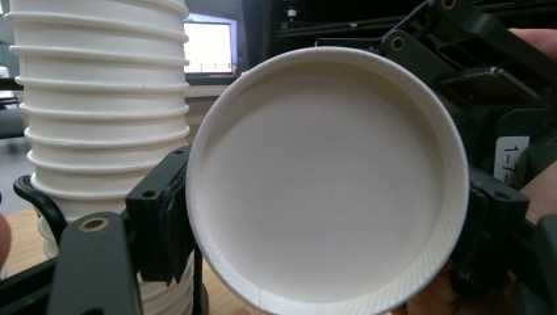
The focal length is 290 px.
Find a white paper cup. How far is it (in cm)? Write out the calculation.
Location: (327, 180)
Opposite edges: (187, 181), (467, 181)
Apparent span = 467 - 187 = 280 px
Physical span ≈ 7.3 cm
Depth = focal length × physical span / apparent span = 290 × 7.3 / 280 = 7.6 cm
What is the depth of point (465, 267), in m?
0.077
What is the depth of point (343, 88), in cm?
8.0
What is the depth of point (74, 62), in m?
0.129
